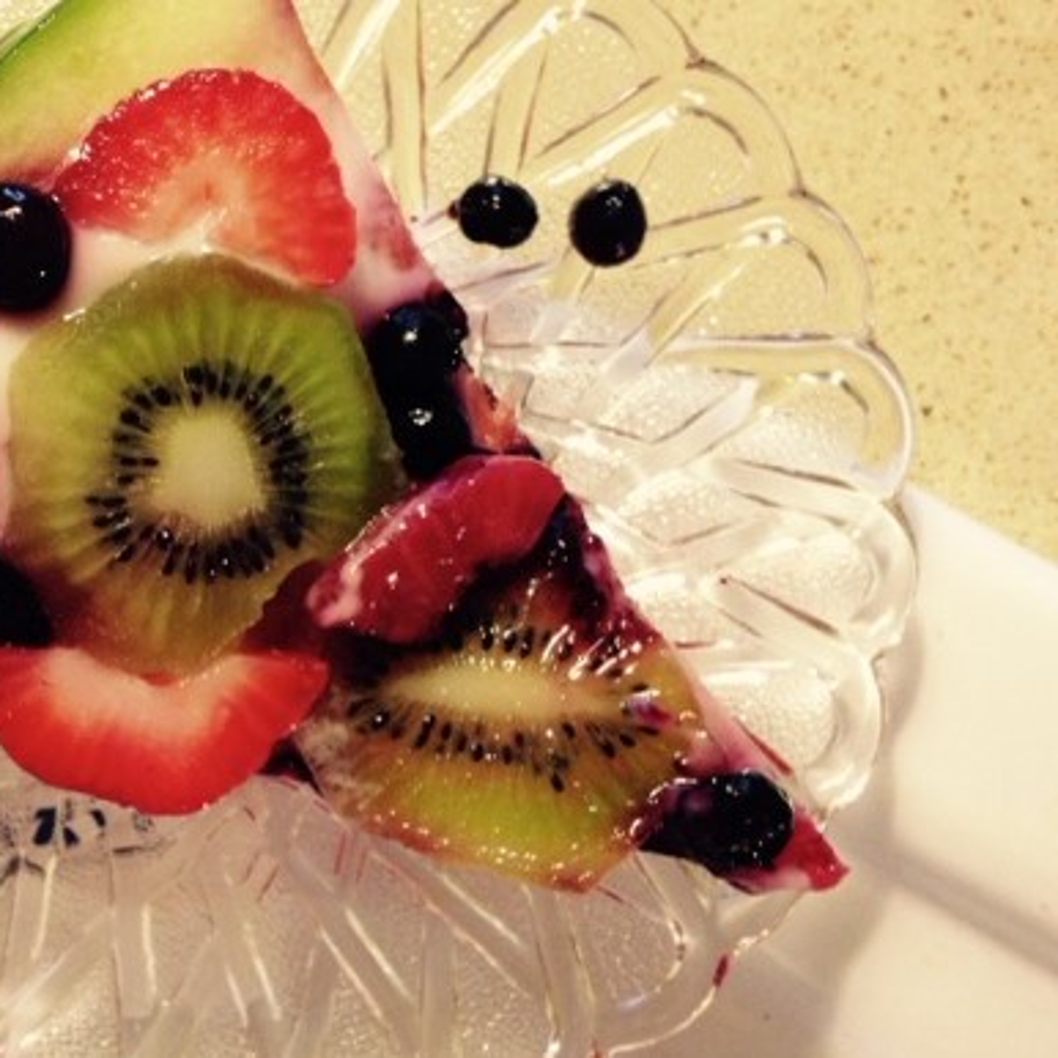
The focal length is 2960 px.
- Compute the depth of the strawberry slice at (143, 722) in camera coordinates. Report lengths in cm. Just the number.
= 34.8
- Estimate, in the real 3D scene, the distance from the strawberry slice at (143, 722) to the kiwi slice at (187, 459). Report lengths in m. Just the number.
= 0.031
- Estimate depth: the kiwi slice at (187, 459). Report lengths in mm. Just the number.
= 349
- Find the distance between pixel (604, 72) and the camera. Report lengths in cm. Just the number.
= 39.0
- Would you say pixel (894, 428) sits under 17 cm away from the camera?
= no
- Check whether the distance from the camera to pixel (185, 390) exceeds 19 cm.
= yes
